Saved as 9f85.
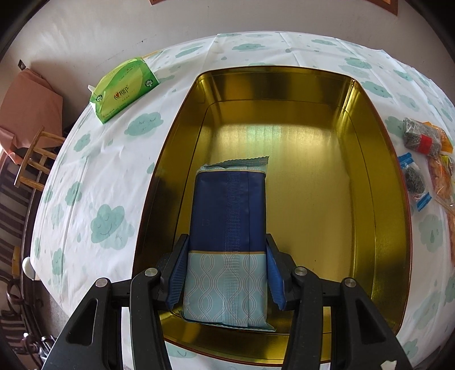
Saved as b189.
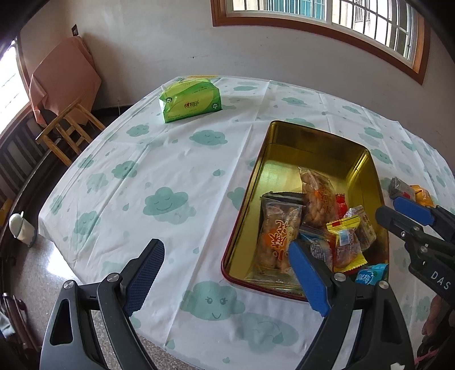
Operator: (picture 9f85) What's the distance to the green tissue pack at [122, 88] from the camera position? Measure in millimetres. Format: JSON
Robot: {"value_mm": 228}
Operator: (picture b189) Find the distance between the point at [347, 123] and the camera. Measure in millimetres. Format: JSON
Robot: {"value_mm": 342}
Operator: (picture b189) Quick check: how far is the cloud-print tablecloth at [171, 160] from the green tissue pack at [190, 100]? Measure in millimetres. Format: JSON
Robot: {"value_mm": 152}
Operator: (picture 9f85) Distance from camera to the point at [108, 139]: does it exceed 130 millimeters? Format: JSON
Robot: {"value": true}
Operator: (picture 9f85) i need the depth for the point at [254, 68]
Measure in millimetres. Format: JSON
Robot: {"value_mm": 145}
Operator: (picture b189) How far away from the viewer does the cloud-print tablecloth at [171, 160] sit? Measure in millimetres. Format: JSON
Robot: {"value_mm": 285}
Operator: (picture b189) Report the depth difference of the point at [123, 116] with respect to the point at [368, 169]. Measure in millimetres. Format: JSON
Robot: {"value_mm": 216}
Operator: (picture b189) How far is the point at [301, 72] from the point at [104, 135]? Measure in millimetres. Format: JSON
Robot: {"value_mm": 1161}
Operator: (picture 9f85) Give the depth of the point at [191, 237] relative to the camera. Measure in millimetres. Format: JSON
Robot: {"value_mm": 111}
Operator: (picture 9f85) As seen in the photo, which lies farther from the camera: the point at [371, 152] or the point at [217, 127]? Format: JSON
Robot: {"value": "point at [217, 127]"}
